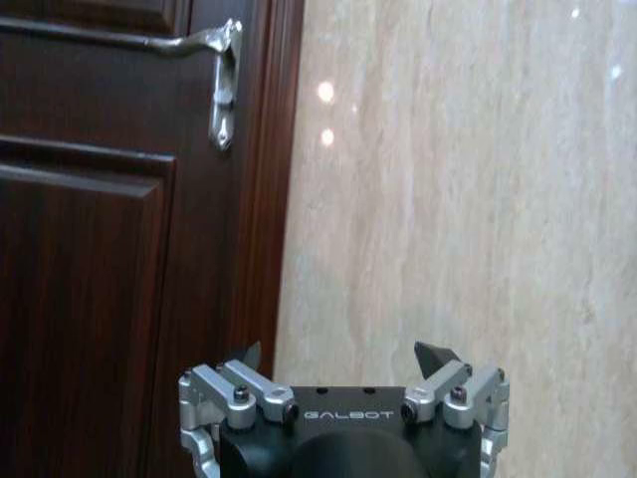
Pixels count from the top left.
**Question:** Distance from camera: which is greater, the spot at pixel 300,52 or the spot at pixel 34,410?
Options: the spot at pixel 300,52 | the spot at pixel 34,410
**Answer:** the spot at pixel 34,410

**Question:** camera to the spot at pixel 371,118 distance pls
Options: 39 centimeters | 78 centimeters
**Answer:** 39 centimeters

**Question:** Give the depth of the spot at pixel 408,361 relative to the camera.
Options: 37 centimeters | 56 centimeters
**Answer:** 37 centimeters

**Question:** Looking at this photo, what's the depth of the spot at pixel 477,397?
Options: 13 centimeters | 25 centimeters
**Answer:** 13 centimeters

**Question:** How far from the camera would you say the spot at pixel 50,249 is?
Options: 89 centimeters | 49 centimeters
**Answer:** 49 centimeters

